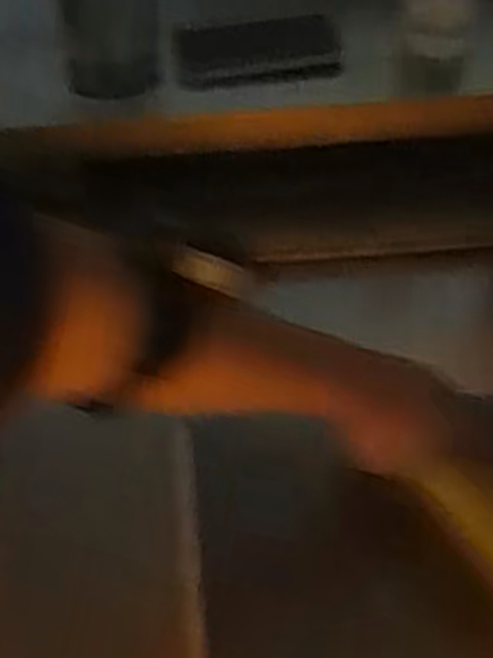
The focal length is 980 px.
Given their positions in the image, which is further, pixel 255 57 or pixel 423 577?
pixel 255 57

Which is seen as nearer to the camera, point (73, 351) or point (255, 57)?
point (73, 351)

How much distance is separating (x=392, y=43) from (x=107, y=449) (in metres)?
0.504

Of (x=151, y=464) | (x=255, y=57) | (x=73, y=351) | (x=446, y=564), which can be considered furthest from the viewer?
(x=255, y=57)

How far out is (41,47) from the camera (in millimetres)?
900

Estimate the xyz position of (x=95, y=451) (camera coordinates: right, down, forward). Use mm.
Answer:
(-128, 103, 835)

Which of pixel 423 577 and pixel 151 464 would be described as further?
pixel 151 464

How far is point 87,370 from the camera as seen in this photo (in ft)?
1.697

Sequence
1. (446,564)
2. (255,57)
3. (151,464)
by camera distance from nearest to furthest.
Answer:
(446,564) → (151,464) → (255,57)

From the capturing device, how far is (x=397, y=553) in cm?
75.1

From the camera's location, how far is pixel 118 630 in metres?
0.838

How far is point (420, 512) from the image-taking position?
74.3 cm

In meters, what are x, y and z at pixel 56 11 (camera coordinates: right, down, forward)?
(-0.175, -0.291, 0.879)

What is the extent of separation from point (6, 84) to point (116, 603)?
1.604 ft

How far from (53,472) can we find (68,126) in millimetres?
324

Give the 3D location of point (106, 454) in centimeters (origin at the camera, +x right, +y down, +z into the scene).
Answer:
(-11.9, 10.5, 83.2)

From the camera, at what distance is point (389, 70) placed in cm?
103.4

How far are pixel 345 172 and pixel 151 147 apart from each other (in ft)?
0.601

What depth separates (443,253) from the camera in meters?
0.944

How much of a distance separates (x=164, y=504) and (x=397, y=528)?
0.634 feet

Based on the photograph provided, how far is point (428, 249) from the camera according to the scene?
93.7cm

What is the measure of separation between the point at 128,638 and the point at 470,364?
459 mm

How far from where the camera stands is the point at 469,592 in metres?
0.729
